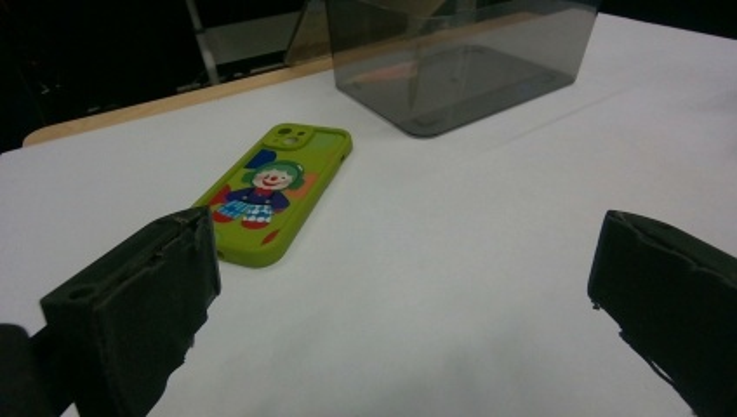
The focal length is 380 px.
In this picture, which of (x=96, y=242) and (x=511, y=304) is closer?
(x=511, y=304)

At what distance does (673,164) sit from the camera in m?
0.28

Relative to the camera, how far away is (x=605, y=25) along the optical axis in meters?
0.56

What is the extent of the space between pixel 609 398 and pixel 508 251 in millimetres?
88

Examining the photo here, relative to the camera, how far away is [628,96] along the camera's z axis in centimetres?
37.4

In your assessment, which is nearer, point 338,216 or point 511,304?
point 511,304

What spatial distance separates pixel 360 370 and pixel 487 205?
142 millimetres

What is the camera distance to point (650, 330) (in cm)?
7.3

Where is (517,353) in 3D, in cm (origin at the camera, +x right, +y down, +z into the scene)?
(7.0, 6.8, 17.4)

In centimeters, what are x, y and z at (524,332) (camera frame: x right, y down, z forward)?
(7.7, 6.1, 18.2)

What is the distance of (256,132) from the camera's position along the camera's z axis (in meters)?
0.35

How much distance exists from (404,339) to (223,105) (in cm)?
32.5

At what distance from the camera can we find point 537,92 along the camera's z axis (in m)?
0.37

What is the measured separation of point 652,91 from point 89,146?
55.2cm

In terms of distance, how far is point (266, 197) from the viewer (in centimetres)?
25.6

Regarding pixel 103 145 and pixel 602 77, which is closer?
pixel 103 145

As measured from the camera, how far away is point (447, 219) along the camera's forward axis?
0.25 meters

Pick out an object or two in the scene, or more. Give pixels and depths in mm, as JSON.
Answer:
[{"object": "green phone case", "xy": [278, 190], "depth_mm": 262}, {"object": "plastic box", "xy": [461, 59], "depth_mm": 293}]
